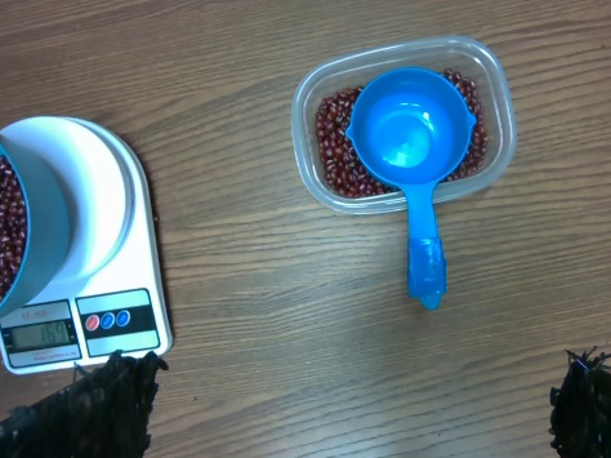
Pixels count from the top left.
Is the blue scoop @ <411, 118> to the gripper's left or to its right? right
How far are the fingers' ends from the bowl @ <455, 52> in cm? Just the number. 27.9
Estimate how far the scale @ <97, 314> sits to the left or right of the gripper tips. [cm] left: 23.4
